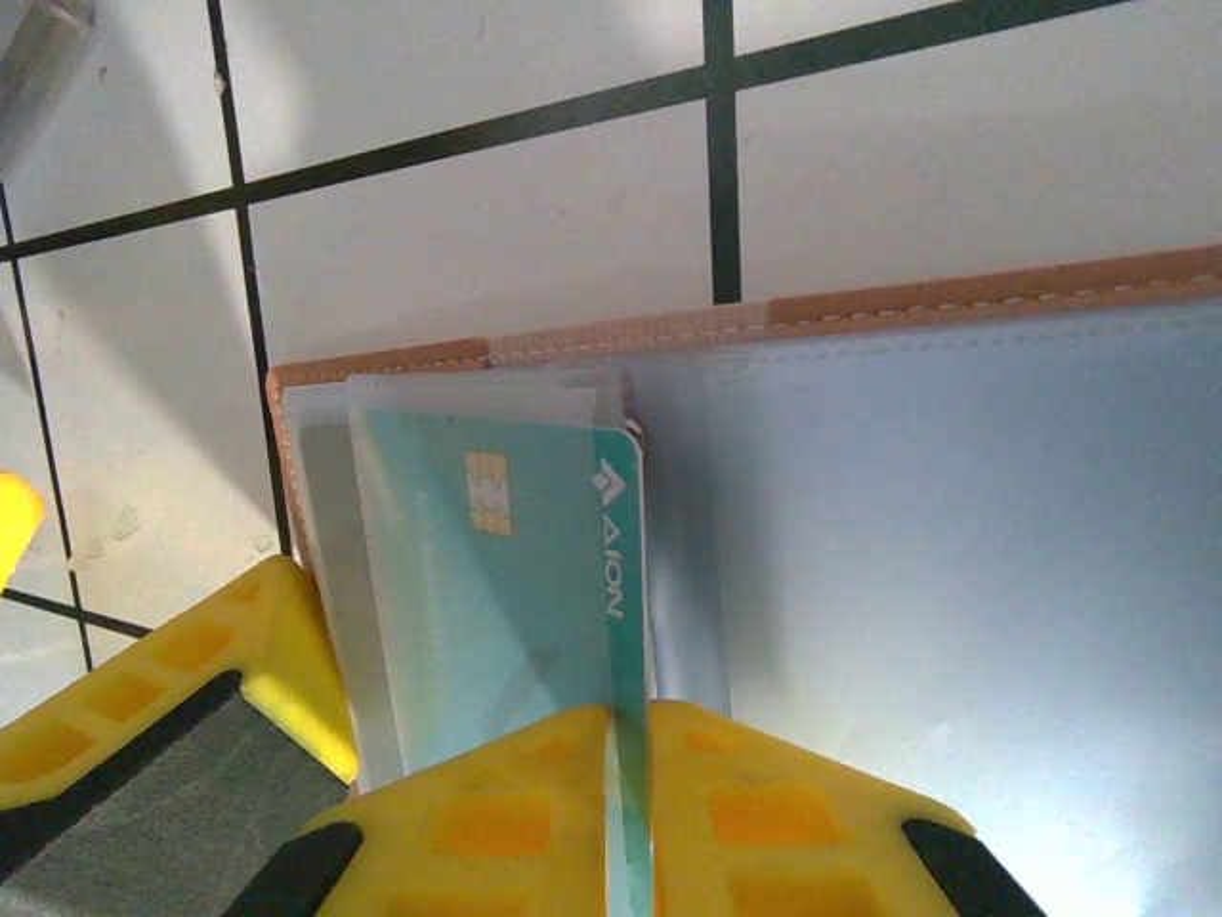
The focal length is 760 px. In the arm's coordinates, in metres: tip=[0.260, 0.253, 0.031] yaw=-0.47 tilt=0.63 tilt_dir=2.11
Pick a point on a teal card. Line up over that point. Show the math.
Teal card: at (506, 574)
Going straight down, the gripper lands at: (680, 699)
Error right in the image ≈ -0.025 m
Error up in the image ≈ 0.016 m
Image right, in the arm's axes = (cos(yaw), sin(yaw)) = (cos(-0.47), sin(-0.47)) = (0.892, -0.453)
Image up, in the arm's axes = (-sin(yaw), cos(yaw)) = (0.453, 0.892)
Move = error right × image right + error up × image up = -0.025 × (0.892, -0.453) + 0.016 × (0.453, 0.892) = (-0.015, 0.026) m
Goal = tip + move = (0.260, 0.253) + (-0.015, 0.026) = (0.245, 0.279) m
Distance to move = √((-0.015)² + 0.026²) = 0.030 m
Lined up before the move (within 0.02 m)? 0.030 ≥ 0.02, so no
